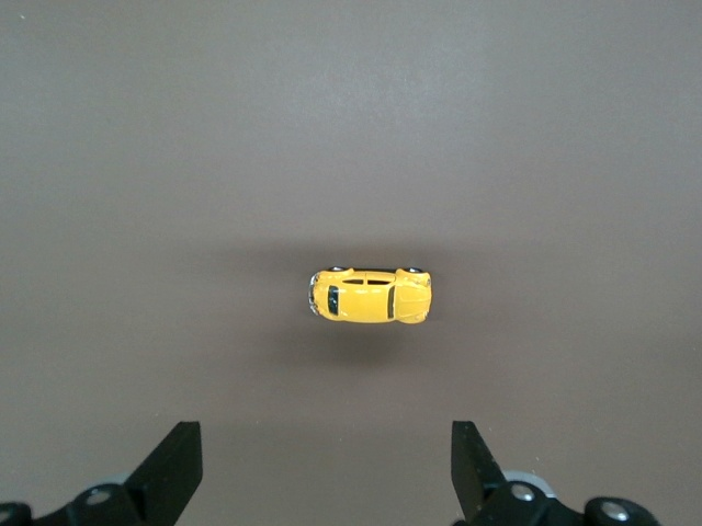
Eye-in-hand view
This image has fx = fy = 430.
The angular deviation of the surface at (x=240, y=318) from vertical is 90°.
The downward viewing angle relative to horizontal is 77°.
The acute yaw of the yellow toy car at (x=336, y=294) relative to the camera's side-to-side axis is 1°.
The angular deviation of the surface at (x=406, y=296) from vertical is 81°.
